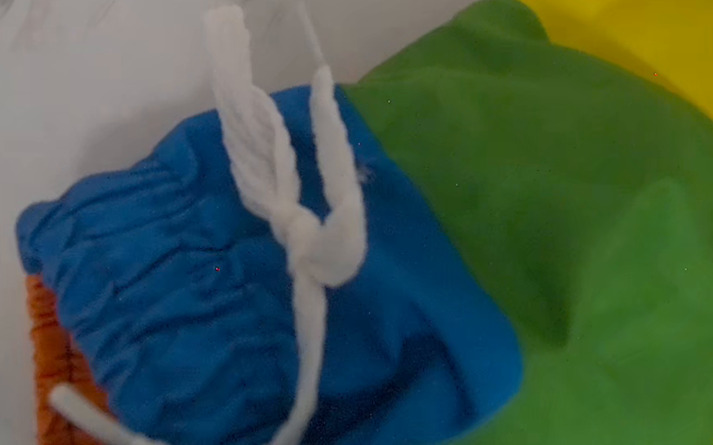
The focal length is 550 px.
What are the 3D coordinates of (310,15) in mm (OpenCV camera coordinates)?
(-12, -51, 141)

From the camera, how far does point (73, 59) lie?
0.108 meters

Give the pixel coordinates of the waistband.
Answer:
(163,273)

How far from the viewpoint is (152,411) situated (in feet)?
0.259

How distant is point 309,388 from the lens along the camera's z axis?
8.8 cm

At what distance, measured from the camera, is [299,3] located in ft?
0.455

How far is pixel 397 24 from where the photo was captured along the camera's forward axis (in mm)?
155

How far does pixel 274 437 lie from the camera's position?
8.5cm

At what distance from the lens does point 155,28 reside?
11.8 centimetres

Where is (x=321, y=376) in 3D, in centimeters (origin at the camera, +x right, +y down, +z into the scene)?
(-0.6, 2.2, 9.2)

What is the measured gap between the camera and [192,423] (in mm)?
81
